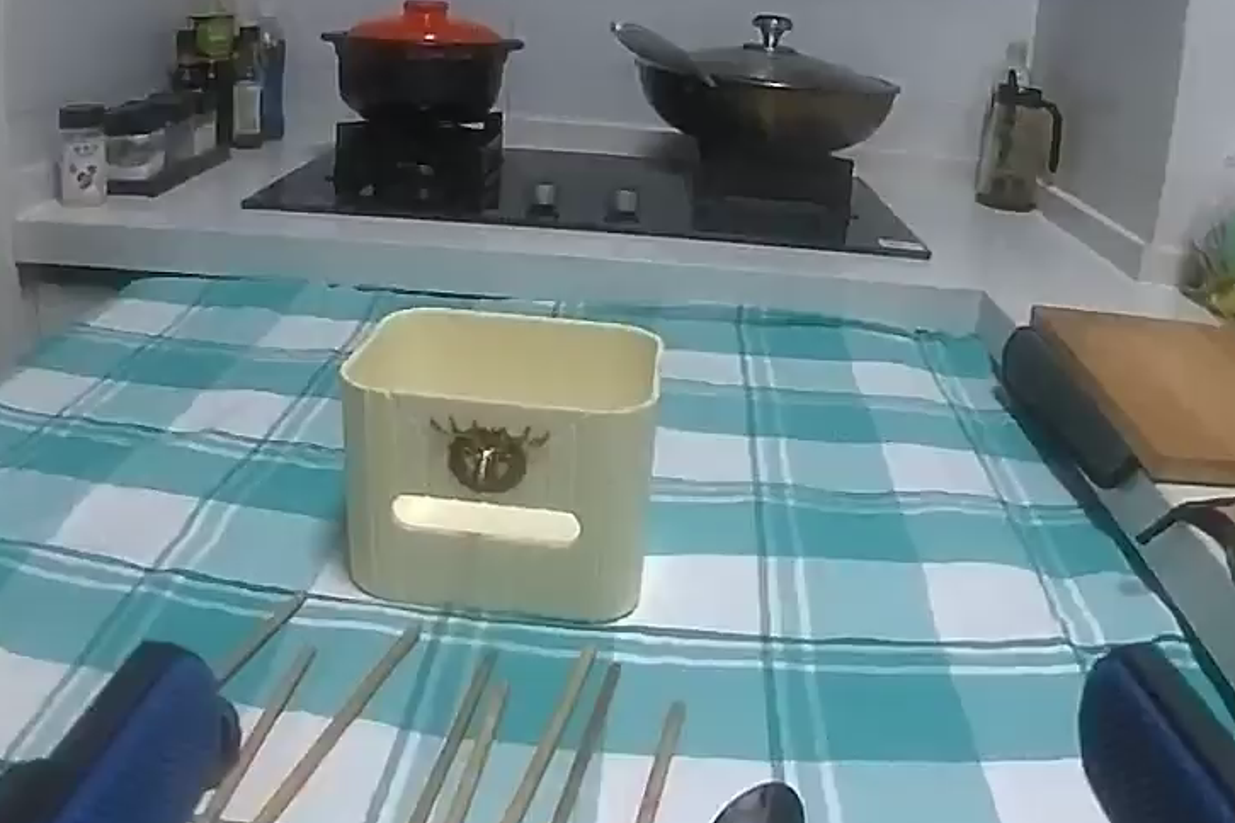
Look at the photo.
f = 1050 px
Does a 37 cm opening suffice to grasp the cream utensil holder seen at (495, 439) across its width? Yes.
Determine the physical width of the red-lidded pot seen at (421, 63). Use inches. It measures about 8.1 in.
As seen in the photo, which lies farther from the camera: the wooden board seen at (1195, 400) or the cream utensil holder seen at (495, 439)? The wooden board, I'd say.
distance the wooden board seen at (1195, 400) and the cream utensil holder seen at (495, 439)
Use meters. About 0.509 m, straight-line.
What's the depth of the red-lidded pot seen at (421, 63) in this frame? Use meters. Maybe 1.171 m.
